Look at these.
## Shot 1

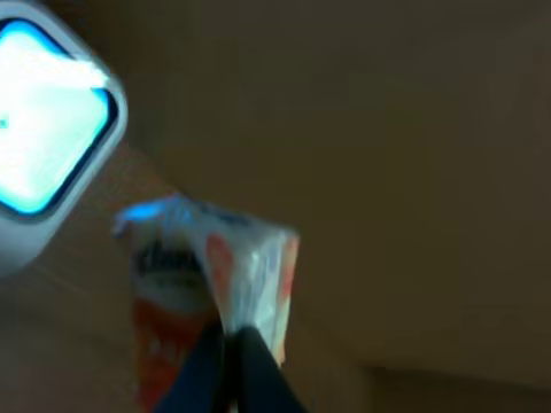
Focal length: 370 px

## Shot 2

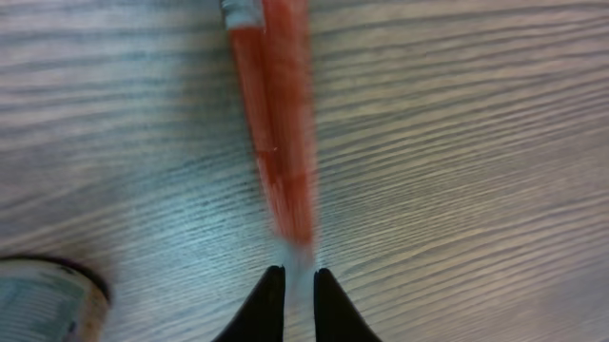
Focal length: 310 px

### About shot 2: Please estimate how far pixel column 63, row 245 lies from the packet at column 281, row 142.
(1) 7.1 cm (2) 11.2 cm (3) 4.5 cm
(2)

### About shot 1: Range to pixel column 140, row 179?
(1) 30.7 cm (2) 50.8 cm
(1)

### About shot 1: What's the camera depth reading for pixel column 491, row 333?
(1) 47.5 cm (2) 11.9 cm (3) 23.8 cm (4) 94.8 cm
(1)

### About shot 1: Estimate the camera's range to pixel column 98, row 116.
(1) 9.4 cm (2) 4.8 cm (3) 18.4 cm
(3)

